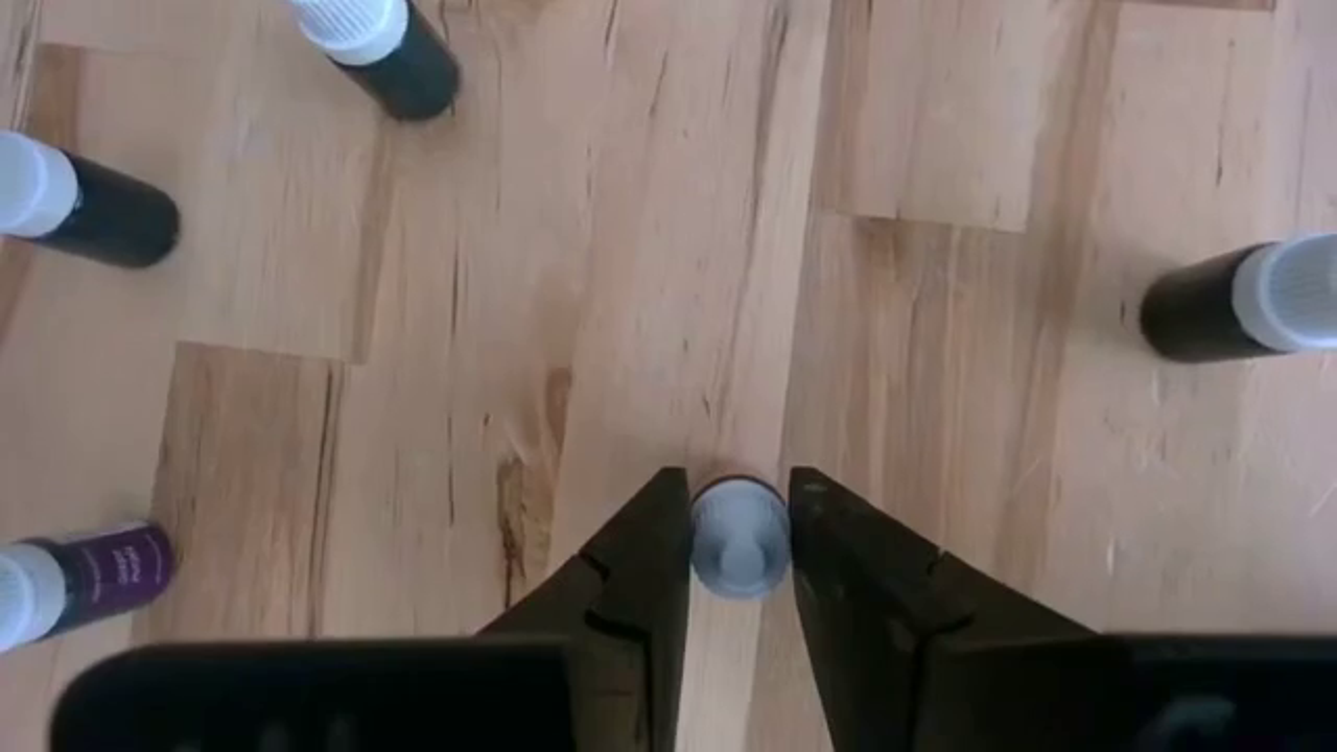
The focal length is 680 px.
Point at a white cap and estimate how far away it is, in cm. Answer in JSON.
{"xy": [38, 184], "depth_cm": 11.8}
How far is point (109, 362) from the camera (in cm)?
14.6
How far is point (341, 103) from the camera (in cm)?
14.7
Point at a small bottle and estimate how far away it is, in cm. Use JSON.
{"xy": [1246, 303], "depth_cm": 10.8}
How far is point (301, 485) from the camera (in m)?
0.141
